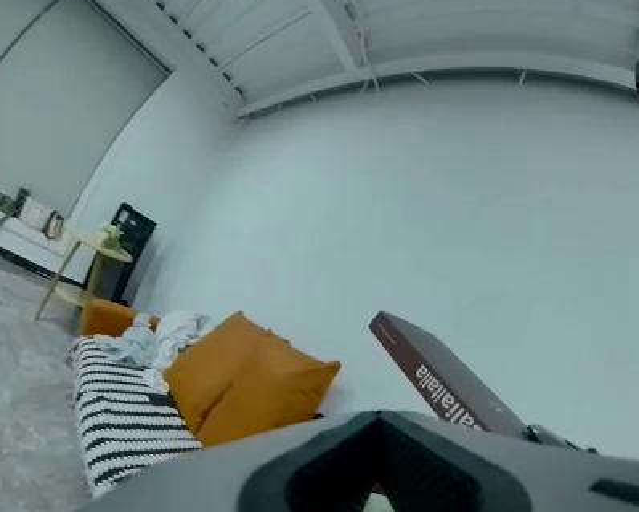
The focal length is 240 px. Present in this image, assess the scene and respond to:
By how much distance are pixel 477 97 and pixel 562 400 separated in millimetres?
1549

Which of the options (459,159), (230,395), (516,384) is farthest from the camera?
(459,159)

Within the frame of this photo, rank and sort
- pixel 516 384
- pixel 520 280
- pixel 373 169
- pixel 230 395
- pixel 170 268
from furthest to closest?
pixel 170 268 → pixel 373 169 → pixel 230 395 → pixel 520 280 → pixel 516 384

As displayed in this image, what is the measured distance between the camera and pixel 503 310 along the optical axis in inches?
23.43

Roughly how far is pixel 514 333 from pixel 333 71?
88.23 inches

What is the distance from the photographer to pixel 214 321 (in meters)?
1.383

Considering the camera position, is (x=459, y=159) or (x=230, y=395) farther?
(x=459, y=159)

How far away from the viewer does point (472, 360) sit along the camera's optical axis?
22.88 inches

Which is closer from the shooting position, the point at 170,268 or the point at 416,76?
the point at 416,76

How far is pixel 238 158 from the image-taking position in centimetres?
240.5

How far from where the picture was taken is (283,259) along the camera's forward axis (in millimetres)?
1272

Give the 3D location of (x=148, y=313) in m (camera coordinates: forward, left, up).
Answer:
(2.090, 1.631, -0.483)

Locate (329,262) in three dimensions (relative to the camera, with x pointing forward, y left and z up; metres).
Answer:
(1.084, -0.045, -0.028)

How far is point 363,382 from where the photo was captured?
74.4cm

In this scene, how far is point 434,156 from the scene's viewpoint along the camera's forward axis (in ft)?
3.447

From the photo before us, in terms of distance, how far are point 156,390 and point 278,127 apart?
2.232 m

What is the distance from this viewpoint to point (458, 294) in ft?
2.306

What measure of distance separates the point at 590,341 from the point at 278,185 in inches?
70.38

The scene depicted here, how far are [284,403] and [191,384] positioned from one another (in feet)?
1.376

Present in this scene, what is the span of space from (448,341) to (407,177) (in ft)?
2.535

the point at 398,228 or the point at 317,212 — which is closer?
the point at 398,228

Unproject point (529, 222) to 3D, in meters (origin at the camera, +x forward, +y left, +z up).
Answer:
(0.665, -0.730, 0.150)

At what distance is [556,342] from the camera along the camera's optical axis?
0.456 meters
